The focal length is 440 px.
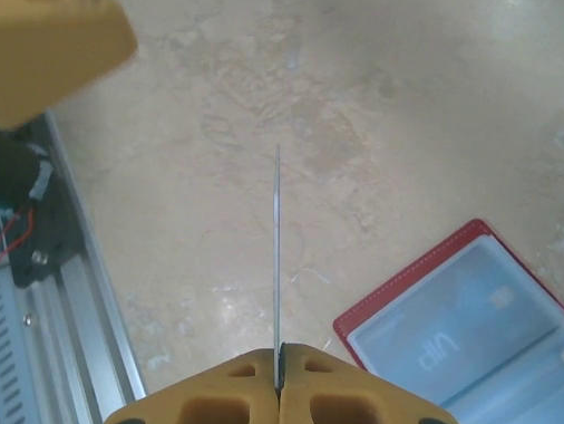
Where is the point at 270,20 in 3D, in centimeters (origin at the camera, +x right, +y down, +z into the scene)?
(-1.0, -16.1, 36.8)

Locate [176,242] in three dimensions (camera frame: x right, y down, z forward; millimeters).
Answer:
(-79, 23, 328)

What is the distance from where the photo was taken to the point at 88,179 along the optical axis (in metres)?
0.388

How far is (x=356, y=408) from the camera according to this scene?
0.073 meters

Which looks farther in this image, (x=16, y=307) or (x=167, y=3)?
(x=167, y=3)

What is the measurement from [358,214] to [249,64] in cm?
16.5

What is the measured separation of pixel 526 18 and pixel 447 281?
7.14 inches

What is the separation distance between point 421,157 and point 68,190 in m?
0.302

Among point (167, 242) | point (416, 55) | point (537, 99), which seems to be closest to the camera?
point (537, 99)

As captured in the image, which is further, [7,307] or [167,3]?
[167,3]

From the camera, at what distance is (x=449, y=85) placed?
0.938 ft

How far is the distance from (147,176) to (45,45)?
0.936ft

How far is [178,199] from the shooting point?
13.39 inches

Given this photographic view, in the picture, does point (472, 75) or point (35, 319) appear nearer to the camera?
point (472, 75)

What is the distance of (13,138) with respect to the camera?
405mm

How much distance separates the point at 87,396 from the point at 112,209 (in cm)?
14.4

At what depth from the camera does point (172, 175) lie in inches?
13.81

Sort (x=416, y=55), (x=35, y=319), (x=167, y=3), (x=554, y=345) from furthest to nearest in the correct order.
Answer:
1. (x=167, y=3)
2. (x=35, y=319)
3. (x=416, y=55)
4. (x=554, y=345)

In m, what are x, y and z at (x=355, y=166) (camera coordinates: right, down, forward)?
(0.049, -0.030, 0.292)

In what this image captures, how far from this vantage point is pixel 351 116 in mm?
306

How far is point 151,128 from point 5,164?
12.0cm

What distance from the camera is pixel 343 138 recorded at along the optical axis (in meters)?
0.303

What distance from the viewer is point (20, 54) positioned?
0.083 metres
